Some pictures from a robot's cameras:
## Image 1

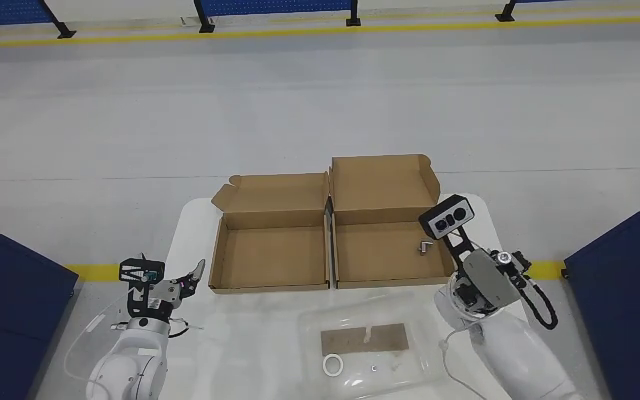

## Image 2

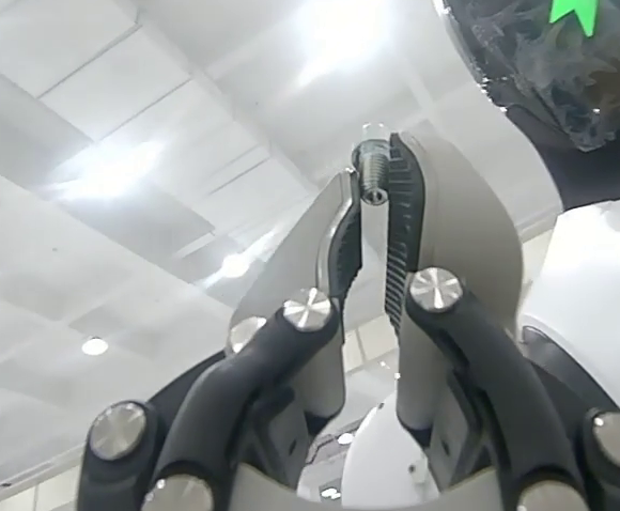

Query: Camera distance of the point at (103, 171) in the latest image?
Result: 16.3 ft
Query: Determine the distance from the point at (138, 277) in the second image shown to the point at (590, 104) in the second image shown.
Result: 19.6 ft
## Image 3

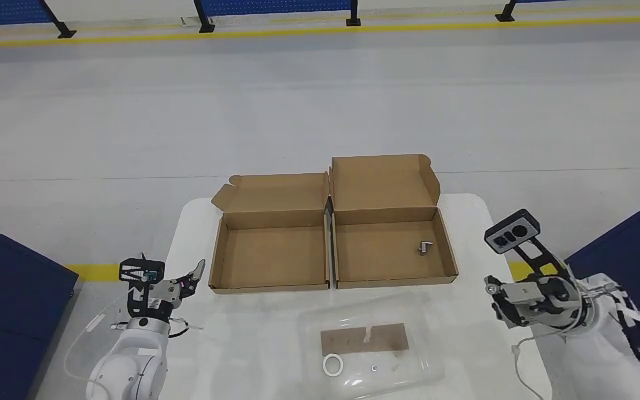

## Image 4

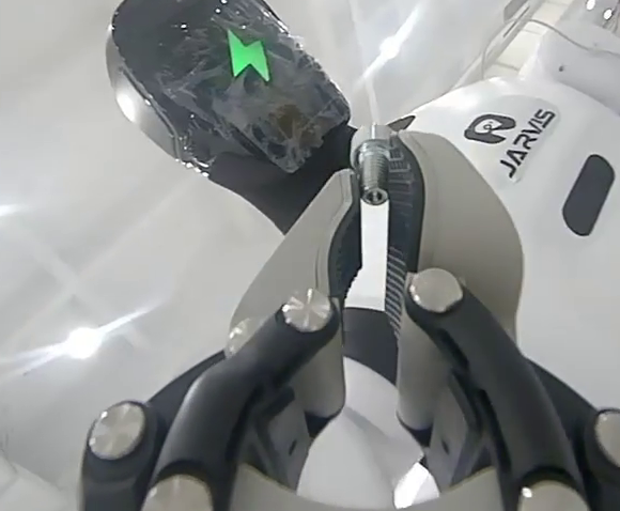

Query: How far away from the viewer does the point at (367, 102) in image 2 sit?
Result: 14.5 ft
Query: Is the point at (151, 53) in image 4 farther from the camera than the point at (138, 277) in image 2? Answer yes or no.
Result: No
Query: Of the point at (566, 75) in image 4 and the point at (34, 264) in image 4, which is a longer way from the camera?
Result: The point at (34, 264) in image 4
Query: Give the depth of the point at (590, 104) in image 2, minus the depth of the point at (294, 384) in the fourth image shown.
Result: 0.8 ft
